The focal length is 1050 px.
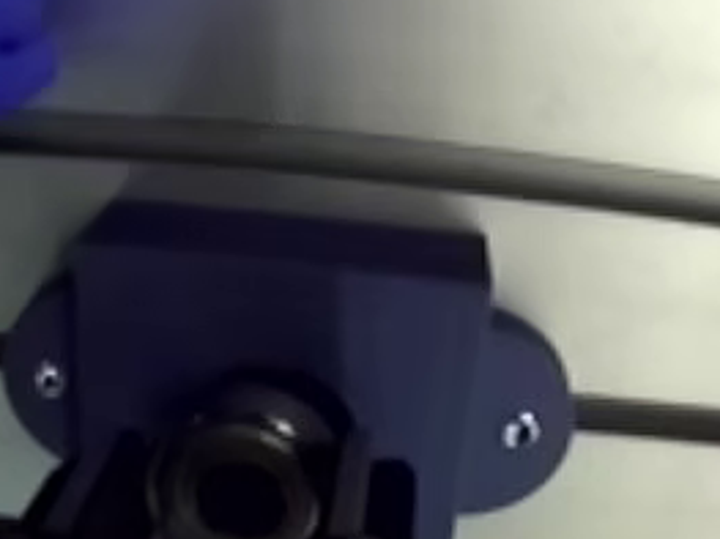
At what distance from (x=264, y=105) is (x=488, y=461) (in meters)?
0.084

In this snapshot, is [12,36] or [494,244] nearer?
[12,36]

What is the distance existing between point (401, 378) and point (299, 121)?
0.052m

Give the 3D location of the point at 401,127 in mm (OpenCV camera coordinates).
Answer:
(8, -27, 195)

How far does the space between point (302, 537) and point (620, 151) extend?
0.302ft

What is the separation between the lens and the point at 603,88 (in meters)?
0.190

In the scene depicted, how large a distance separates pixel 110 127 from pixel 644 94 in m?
0.104

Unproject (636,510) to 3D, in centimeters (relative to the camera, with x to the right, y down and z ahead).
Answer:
(6.2, 5.4, 22.6)

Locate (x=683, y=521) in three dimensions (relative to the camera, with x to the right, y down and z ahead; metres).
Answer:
(0.073, 0.057, 0.226)

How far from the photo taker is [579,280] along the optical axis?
206 millimetres

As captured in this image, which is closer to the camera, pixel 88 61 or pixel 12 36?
pixel 12 36

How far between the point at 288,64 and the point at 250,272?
4.0 centimetres

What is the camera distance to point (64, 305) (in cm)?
20.6

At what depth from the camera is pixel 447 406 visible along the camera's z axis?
189 mm

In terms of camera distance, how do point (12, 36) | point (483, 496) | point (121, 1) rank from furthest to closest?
point (483, 496), point (121, 1), point (12, 36)

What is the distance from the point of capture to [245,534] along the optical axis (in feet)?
0.570

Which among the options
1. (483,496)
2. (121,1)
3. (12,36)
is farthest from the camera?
(483,496)

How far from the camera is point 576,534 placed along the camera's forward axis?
0.229m

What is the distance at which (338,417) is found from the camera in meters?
0.183

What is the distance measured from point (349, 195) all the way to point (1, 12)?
0.076 metres

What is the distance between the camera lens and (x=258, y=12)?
0.622 feet

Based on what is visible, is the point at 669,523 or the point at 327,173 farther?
the point at 669,523

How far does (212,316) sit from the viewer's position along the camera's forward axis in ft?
0.609
